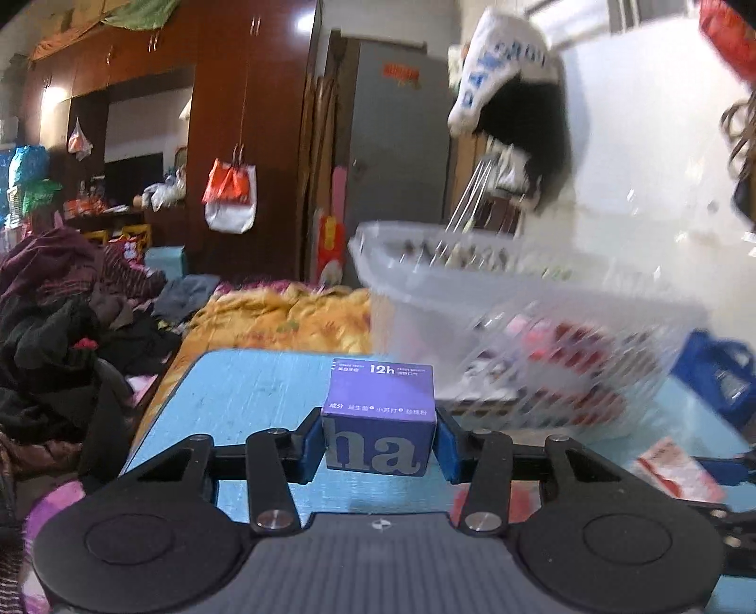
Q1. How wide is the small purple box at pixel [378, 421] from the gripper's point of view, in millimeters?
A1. 42 mm

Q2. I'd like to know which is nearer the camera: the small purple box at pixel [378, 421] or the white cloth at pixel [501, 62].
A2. The small purple box

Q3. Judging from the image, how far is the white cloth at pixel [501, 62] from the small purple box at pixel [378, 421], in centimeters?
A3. 126.6 cm

